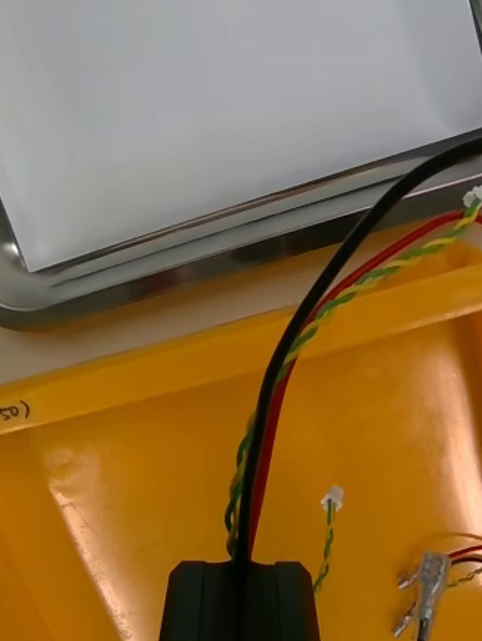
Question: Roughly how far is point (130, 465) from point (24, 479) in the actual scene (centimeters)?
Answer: ~5.9 centimeters.

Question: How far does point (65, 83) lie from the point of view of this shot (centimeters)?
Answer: ~24.0 centimeters.

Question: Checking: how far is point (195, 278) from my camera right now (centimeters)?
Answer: ~23.5 centimeters.

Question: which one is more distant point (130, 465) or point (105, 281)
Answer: Point (130, 465).

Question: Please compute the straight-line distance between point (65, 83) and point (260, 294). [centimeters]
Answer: ~12.4 centimeters.

